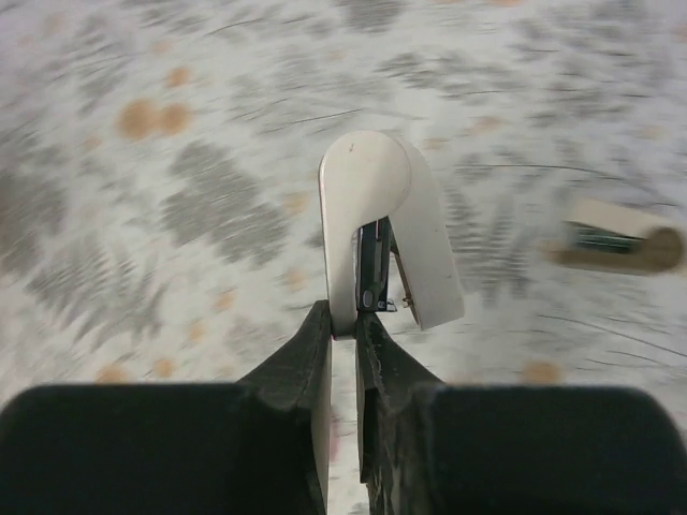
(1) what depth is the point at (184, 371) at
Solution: The depth is 33.8cm.
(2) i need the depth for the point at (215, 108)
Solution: 35.3cm.
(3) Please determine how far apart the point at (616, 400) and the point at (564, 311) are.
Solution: I'd say 26.2cm.
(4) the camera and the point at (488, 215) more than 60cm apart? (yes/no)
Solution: No.
